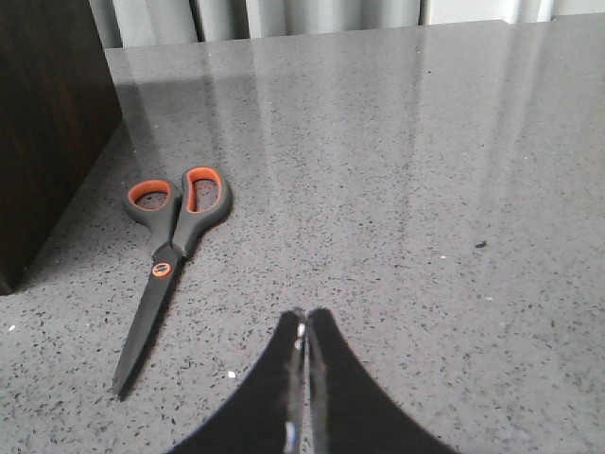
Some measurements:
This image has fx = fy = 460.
**Which is closer: the surface at (57,21), the surface at (335,295)?**
the surface at (335,295)

**Can you tell me which is farther away, the surface at (460,358) or the surface at (252,246)?**
the surface at (252,246)

**Compute the depth of the surface at (12,78) in camera coordinates.**
29.0 cm

